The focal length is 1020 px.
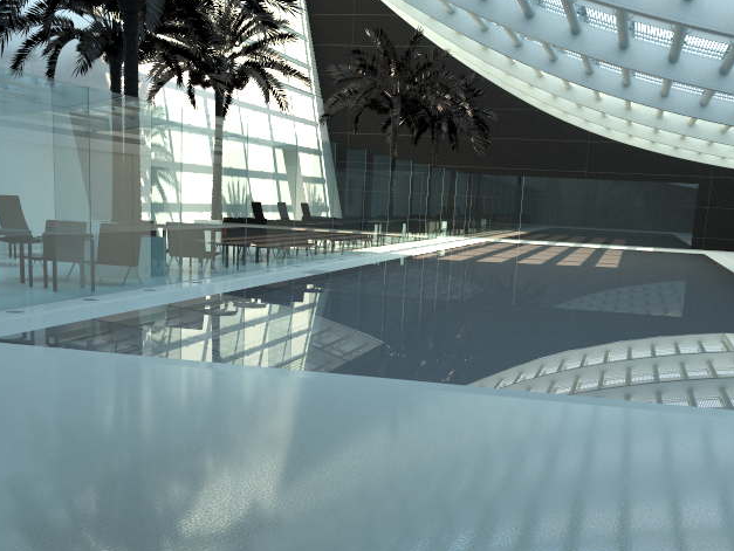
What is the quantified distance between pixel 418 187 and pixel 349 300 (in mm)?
18990

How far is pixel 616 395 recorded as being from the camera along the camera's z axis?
8.44 meters

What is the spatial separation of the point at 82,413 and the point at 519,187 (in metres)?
39.0

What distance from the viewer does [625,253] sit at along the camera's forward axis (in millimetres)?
37844

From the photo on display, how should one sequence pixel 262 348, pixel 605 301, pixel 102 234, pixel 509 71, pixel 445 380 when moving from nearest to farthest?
pixel 445 380 → pixel 262 348 → pixel 102 234 → pixel 605 301 → pixel 509 71

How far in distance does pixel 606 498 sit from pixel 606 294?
14.1 m

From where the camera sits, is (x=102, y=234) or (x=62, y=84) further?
(x=102, y=234)

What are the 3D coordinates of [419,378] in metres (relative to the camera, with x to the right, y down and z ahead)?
(0.46, 0.89, 8.83)

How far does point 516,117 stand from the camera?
1797 inches

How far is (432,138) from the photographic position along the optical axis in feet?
120

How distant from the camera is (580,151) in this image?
45061 millimetres

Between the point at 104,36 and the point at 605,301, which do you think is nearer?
the point at 605,301

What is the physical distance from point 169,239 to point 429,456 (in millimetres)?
10800

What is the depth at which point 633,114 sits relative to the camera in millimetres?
32227

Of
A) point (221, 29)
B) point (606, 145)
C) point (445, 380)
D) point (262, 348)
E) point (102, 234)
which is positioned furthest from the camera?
point (606, 145)

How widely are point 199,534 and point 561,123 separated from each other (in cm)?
4252

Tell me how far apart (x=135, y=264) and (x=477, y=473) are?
10.2m

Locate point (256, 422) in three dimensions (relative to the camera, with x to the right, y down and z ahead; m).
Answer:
(-0.71, 0.95, 6.55)

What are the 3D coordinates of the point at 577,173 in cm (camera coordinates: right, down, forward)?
(901, -424, 4513)

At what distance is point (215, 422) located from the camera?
21.3 ft

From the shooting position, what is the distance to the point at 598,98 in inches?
1271

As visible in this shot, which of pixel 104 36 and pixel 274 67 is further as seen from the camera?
pixel 274 67

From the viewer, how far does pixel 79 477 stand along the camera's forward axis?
5.08m
